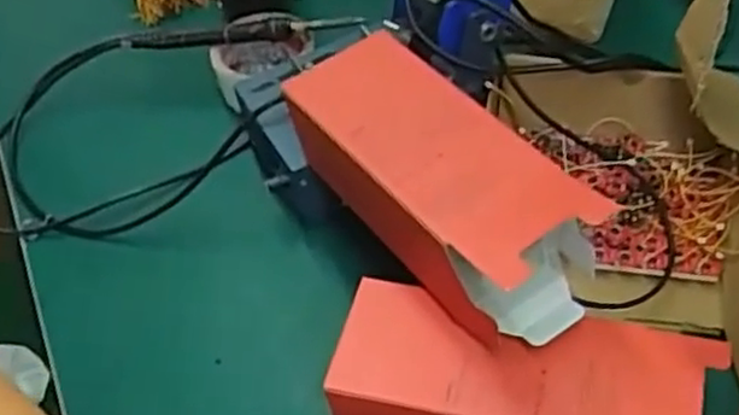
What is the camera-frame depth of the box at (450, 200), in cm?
52.0
